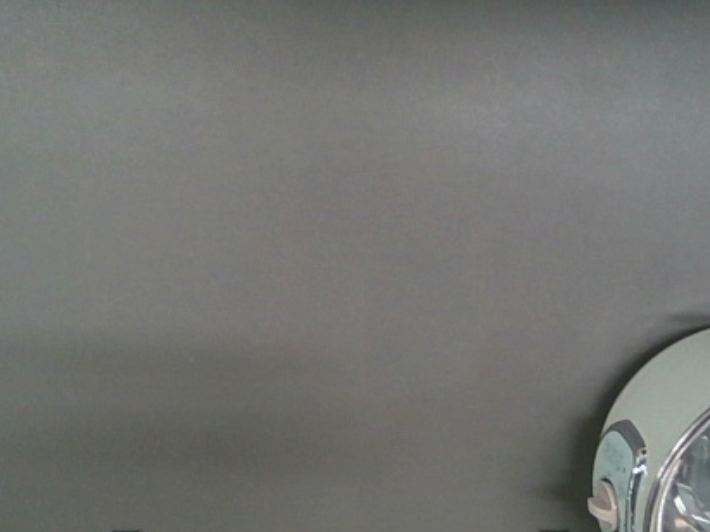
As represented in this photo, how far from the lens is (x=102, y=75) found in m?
0.562

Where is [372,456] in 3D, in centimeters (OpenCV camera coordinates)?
(1.6, 17.3, 59.3)

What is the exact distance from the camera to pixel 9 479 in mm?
617

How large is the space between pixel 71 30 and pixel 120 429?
1.122 ft

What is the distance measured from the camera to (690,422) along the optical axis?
1.467 ft

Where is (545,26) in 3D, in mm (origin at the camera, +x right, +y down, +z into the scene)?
(150, -188, 536)

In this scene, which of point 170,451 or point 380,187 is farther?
point 170,451

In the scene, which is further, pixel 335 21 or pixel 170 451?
pixel 170 451

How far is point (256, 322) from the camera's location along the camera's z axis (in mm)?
582

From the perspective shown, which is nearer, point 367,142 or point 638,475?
point 638,475

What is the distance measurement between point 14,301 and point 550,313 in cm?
46.8

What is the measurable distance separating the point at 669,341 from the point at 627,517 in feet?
0.544

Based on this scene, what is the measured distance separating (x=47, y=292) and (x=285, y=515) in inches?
11.51

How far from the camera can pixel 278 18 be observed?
0.548 metres

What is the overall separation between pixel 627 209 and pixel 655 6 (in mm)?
158

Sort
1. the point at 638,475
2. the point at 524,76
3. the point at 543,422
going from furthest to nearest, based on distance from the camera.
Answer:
1. the point at 543,422
2. the point at 524,76
3. the point at 638,475

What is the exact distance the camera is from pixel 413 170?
1.827 feet

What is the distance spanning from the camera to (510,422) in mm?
582

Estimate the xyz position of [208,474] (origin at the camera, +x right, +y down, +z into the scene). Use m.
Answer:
(-0.135, 0.192, 0.605)

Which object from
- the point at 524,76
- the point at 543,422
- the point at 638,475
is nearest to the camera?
the point at 638,475

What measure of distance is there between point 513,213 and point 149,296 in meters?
0.319

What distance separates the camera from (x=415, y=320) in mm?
574

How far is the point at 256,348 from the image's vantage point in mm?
586
